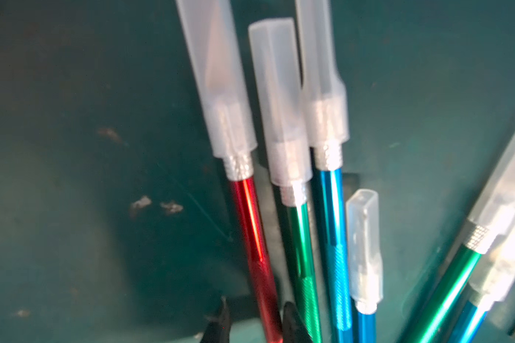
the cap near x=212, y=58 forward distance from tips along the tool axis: 7 millimeters
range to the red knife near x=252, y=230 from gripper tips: 34 millimeters
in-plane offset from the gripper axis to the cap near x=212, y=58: 12 millimeters left, 81 millimeters up
